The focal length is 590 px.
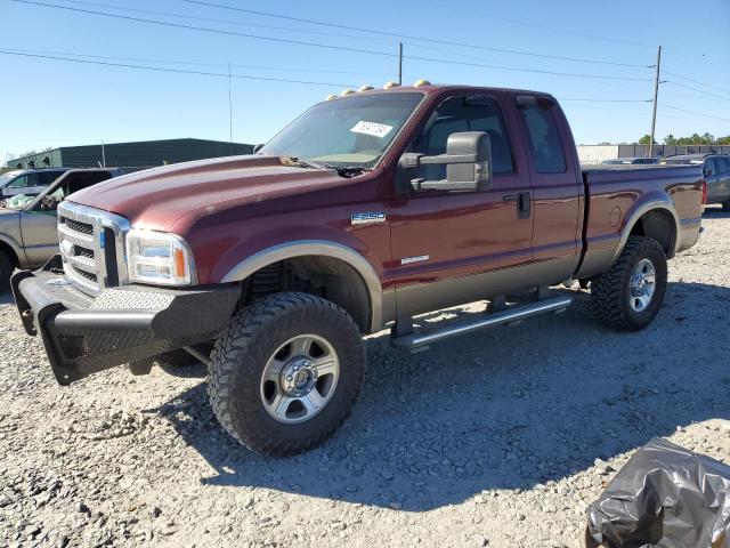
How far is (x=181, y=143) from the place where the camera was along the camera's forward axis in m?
40.8

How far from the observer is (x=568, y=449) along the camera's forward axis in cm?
342

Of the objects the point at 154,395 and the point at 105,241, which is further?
the point at 154,395

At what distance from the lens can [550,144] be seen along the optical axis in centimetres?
468

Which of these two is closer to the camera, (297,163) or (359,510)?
(359,510)

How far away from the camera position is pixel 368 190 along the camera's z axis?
345cm

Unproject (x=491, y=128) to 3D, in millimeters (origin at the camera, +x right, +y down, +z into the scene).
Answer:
(927, -1070, 4305)

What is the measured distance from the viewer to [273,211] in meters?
3.09

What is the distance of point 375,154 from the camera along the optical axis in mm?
3660

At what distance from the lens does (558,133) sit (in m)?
4.76

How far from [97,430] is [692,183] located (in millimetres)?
5813

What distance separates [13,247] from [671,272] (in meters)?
8.78

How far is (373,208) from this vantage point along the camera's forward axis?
11.4ft

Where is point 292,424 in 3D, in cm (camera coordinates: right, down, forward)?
(-40, 84, 327)

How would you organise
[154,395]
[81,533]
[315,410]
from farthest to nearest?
[154,395] > [315,410] > [81,533]

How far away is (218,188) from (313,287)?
0.93 m

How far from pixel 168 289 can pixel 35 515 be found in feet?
4.04

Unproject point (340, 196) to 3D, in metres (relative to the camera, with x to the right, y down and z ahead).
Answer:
(-0.14, -0.44, 3.34)

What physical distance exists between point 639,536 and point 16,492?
9.65ft

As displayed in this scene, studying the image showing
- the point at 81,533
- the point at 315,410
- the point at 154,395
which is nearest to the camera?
the point at 81,533

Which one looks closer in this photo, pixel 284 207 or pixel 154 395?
pixel 284 207

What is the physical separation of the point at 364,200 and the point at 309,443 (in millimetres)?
1433

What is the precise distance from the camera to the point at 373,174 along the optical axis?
11.5ft
